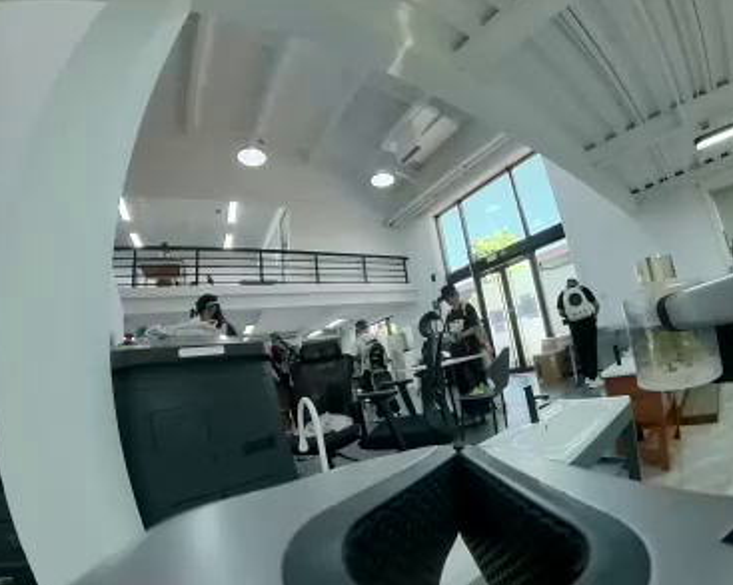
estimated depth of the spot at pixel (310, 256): 6.09 m.
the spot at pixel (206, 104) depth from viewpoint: 4.57 m.
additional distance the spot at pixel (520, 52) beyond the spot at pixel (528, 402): 0.25 m.
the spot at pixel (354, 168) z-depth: 6.41 m.
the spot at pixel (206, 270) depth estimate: 5.49 m.
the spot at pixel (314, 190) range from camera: 6.22 m.
